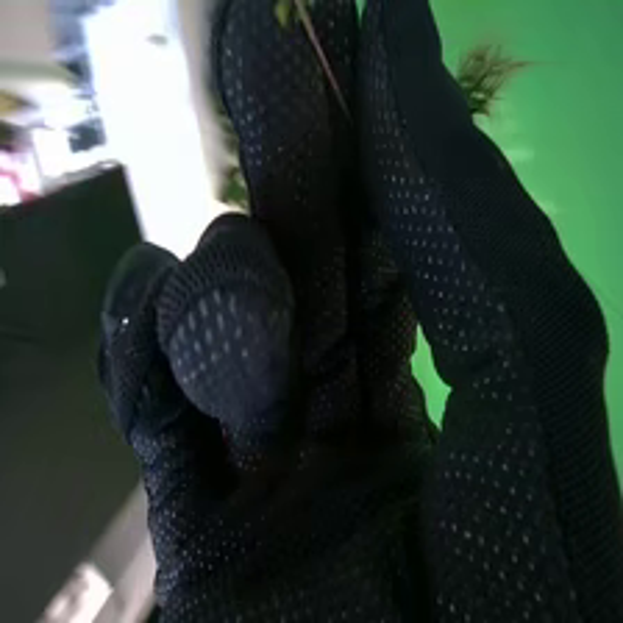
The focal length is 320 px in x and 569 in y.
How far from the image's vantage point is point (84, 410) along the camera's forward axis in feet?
1.75

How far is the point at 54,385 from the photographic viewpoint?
1.649ft

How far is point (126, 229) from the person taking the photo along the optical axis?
62.6 cm

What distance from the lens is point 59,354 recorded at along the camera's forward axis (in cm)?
51.3

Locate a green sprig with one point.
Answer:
(488, 79)

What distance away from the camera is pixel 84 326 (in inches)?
21.55

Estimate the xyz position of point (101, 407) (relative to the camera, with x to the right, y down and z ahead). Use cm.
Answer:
(-37.9, 9.8, 55.5)

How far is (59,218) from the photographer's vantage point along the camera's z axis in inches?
20.93

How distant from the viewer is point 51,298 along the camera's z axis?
0.51 metres

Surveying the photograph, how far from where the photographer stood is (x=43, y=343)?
0.50 m
